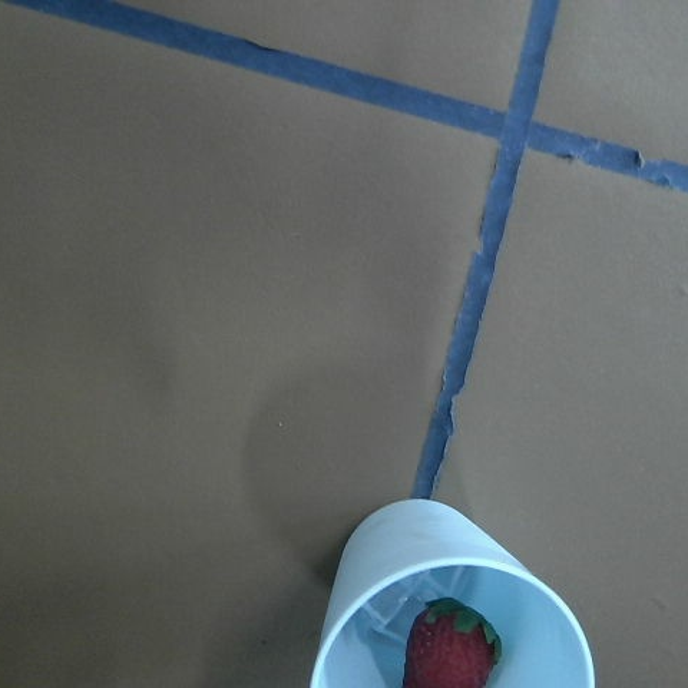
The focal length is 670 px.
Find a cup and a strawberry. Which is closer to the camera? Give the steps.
Cup: at (364, 574), depth ≈ 18.7 cm
Strawberry: at (449, 651), depth ≈ 21.8 cm
Comparison: 18.7 < 21.8
Answer: cup
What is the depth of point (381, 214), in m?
0.247
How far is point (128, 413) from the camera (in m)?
0.244
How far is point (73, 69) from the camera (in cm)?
23.2
